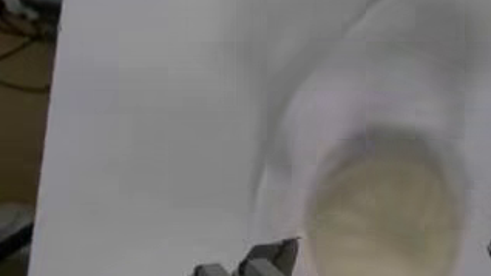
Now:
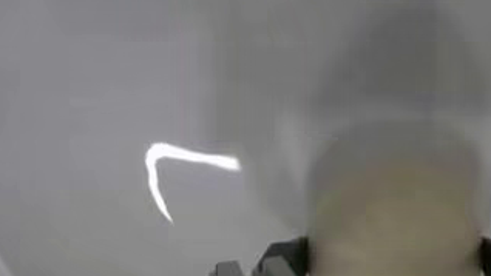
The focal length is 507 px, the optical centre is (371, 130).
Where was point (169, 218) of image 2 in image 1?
out of view
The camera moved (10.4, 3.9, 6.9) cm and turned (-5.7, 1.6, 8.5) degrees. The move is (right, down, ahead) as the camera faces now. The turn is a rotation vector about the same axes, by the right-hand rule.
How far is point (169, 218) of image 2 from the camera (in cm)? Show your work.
In image 1: out of view, so can't triangulate
Depth by eye: about 23.0 cm
